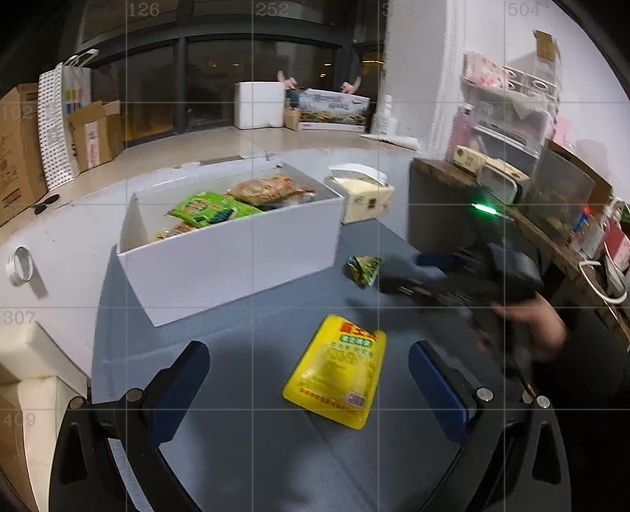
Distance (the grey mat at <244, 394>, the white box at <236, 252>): 16 centimeters
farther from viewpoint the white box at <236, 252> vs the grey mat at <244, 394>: The white box
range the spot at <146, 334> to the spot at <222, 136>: 61 centimeters
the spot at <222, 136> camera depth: 61 centimeters
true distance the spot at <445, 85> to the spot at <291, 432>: 92 centimeters
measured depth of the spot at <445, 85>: 51 centimeters
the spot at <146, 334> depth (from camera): 25 centimeters
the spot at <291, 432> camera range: 19 centimeters
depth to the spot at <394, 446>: 18 centimeters
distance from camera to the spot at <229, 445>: 17 centimeters
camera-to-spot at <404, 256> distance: 43 centimeters
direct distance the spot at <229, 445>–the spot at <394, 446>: 16 centimeters
